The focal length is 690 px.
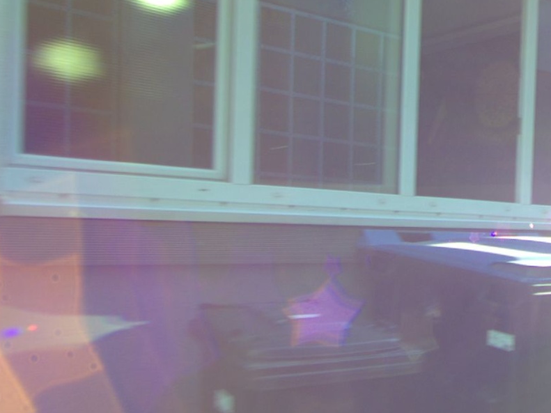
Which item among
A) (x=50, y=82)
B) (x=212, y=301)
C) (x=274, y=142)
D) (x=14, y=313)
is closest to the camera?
(x=14, y=313)

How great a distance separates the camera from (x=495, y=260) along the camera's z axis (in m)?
2.29

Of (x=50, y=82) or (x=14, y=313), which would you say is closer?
(x=14, y=313)

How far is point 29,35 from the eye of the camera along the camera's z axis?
8.82 feet

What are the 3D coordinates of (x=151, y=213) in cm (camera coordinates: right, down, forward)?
(-42, 3, 257)

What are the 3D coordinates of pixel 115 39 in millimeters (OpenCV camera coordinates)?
(-582, -610, 2851)

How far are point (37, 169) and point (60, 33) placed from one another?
0.47 m

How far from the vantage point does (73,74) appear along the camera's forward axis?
2749 mm

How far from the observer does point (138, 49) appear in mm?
2863

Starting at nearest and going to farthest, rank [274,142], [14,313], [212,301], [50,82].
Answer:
[14,313], [212,301], [50,82], [274,142]

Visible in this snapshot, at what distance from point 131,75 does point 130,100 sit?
98 millimetres

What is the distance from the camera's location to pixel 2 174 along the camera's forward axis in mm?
2449

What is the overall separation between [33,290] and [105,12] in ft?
3.34

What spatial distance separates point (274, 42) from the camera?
3.20 meters

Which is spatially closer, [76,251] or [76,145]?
[76,251]

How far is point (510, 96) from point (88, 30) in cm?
1310

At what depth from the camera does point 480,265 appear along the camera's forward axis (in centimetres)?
234

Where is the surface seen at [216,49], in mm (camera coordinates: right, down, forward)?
(-230, -634, 3060)

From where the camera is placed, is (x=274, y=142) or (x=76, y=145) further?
(x=274, y=142)

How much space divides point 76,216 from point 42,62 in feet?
1.95

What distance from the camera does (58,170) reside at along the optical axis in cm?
273

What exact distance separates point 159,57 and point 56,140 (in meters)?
0.52

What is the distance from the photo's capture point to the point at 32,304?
7.95 ft
